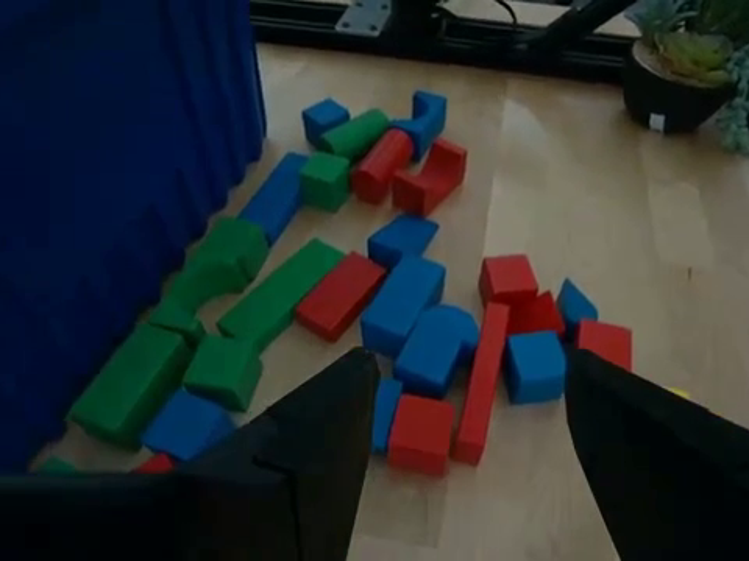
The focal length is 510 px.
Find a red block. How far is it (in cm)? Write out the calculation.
Location: (339, 296)
Edge pixels: (310, 330), (371, 261)
Apparent size = sqrt((371 - 310)^2 + (330 - 261)^2) = 92 px
True size ≈ 6.2 cm
Distance from the camera = focal length * true size / apparent size = 510 * 6.2 / 92 = 34.4 cm
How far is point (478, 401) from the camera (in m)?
0.265
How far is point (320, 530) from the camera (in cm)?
6.9
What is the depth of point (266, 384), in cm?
29.8
